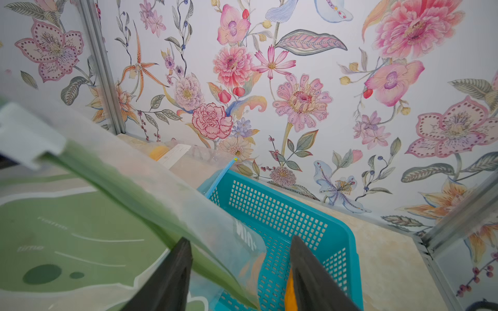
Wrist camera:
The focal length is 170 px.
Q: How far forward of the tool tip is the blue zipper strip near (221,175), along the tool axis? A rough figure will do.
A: Looks like 32 cm.
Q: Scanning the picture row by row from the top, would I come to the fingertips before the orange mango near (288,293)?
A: Yes.
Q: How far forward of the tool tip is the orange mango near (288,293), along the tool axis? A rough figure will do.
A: Looks like 11 cm.
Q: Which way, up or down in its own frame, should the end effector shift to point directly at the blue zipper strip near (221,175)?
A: Shift down.
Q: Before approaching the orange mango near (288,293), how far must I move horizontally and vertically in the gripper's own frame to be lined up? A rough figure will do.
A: Move the gripper 8 cm right and 28 cm down.
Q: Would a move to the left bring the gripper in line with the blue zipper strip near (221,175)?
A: Yes.
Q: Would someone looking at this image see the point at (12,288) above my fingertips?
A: No.
